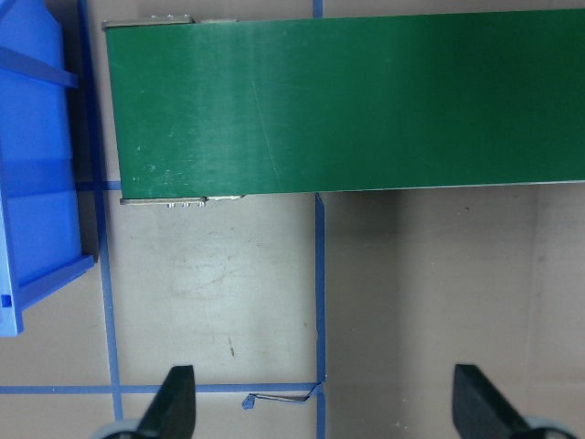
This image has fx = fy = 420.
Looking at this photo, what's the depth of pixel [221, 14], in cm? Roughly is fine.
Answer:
43
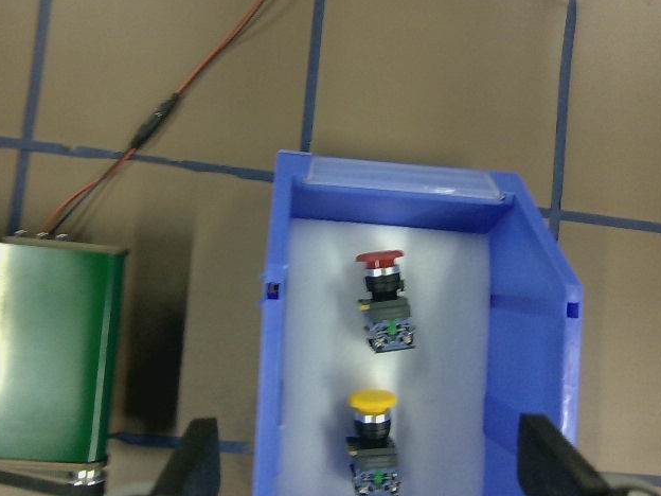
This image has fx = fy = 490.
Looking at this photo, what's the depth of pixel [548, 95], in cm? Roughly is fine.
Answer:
46
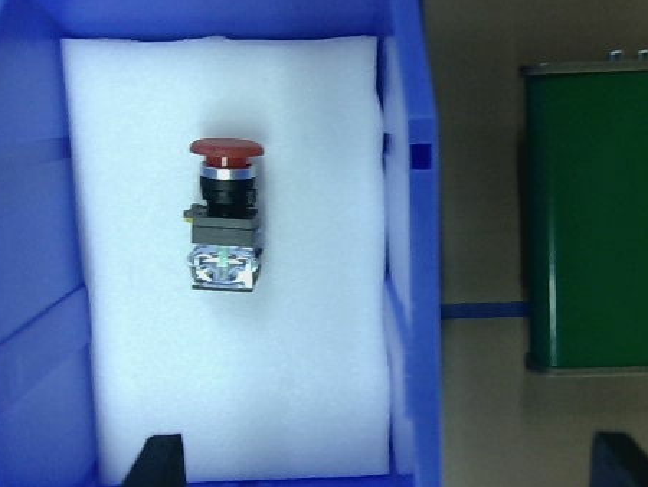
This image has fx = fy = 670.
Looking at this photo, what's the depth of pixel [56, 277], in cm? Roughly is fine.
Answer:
35
